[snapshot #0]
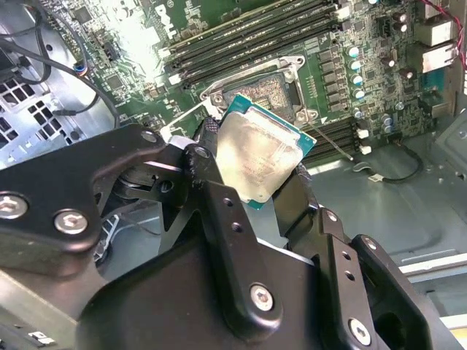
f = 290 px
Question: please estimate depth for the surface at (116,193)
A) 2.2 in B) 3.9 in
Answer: B

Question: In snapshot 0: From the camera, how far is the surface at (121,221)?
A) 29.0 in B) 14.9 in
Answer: B

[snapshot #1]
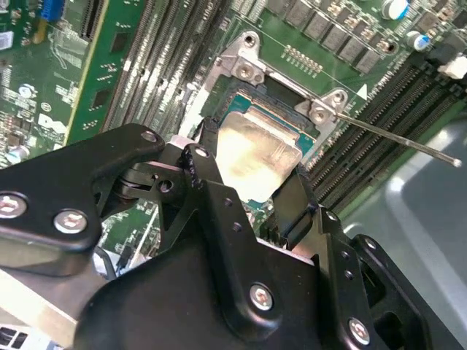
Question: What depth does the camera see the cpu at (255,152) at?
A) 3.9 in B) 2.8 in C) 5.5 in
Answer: C

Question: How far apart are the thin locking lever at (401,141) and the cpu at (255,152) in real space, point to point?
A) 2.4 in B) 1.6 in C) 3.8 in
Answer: A

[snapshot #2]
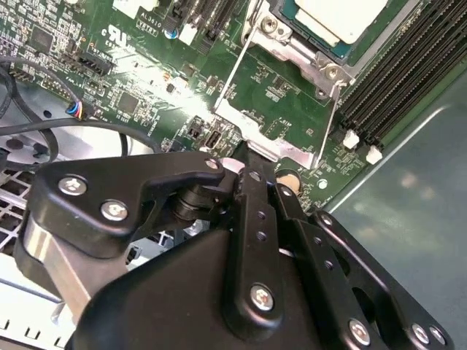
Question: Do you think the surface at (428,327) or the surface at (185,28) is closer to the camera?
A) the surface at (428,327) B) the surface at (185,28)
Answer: A

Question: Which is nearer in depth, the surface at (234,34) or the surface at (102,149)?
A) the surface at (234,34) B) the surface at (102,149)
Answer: A

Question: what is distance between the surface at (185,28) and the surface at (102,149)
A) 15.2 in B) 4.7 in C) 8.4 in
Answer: B

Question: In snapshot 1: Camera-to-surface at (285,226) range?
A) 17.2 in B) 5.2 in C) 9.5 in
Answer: B

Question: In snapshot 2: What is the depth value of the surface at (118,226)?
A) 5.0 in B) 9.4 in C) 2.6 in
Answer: C

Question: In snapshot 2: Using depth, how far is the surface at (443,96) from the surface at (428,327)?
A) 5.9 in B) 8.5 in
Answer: A

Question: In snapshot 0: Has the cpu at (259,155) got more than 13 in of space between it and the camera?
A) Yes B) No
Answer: B

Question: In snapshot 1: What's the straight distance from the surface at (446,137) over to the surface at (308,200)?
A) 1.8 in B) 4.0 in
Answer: B

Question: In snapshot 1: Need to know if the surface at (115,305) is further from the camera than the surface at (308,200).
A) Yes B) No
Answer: B

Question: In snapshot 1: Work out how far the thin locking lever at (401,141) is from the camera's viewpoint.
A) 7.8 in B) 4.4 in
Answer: B

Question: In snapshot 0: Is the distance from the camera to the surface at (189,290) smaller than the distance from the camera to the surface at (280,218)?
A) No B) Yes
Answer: B

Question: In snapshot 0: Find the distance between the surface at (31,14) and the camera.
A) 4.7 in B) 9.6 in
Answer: B

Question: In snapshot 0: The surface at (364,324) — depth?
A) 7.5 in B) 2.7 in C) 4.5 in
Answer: B

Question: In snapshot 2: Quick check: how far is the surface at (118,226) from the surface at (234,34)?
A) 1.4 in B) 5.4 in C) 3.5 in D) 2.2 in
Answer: B

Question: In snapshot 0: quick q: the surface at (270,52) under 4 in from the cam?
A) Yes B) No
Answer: B

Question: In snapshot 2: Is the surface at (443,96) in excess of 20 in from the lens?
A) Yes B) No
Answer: B

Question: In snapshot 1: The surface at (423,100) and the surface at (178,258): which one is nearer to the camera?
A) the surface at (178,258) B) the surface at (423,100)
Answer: A

